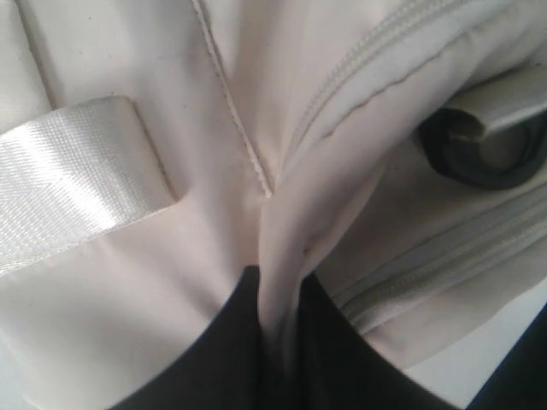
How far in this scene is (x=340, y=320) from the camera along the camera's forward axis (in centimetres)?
8.7

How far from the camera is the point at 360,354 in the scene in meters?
0.075

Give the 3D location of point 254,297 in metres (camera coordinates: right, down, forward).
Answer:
(-0.004, 0.025, 0.096)

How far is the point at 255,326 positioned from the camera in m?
0.085

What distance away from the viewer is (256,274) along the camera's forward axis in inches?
4.32

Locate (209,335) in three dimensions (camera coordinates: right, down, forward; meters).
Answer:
(-0.012, 0.029, 0.081)

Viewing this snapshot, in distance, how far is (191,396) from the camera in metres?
0.062

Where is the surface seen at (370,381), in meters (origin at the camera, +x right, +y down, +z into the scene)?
(0.015, 0.030, 0.066)

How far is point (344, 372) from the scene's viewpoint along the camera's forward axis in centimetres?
6.9

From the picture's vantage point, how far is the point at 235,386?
6.5 cm

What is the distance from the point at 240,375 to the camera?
0.227 feet

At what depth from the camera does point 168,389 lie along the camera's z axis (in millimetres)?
64
